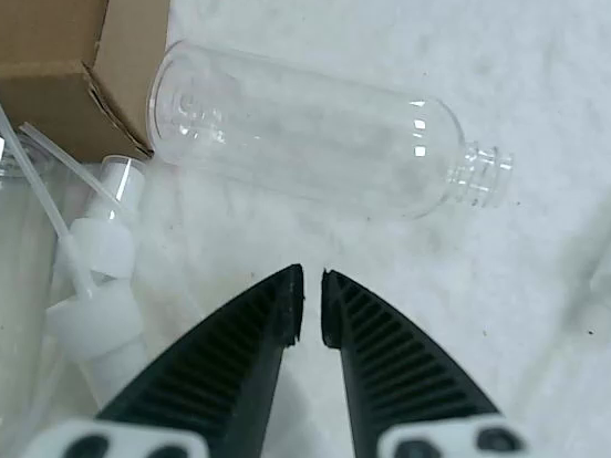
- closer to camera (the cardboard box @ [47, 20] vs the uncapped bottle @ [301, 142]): the cardboard box
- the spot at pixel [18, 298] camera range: 171 mm
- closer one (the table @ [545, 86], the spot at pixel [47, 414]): the spot at pixel [47, 414]
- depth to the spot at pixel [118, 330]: 162 mm
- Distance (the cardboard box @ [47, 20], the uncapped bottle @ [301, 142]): 89 mm
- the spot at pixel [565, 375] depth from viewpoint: 155 mm
